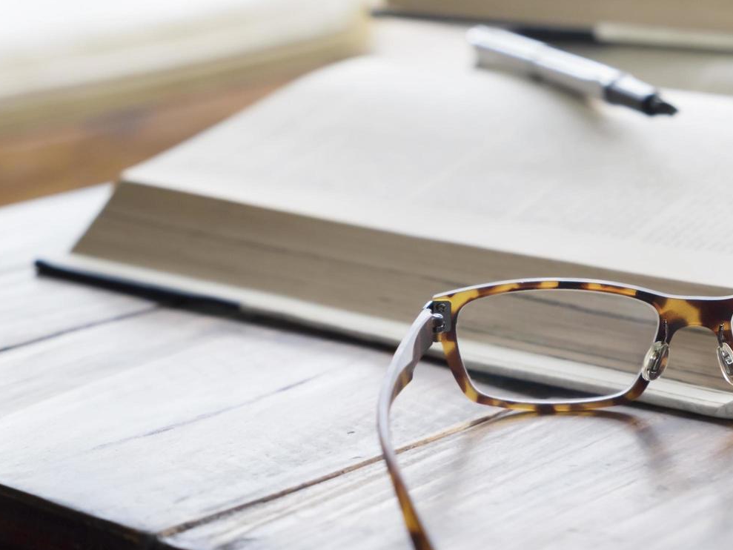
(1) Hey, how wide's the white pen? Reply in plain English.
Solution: Around 1.2 centimeters across.
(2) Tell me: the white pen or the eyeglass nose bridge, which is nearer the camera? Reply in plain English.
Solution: Looks like the eyeglass nose bridge.
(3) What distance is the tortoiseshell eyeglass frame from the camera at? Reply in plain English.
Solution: Close to 50.0 centimeters.
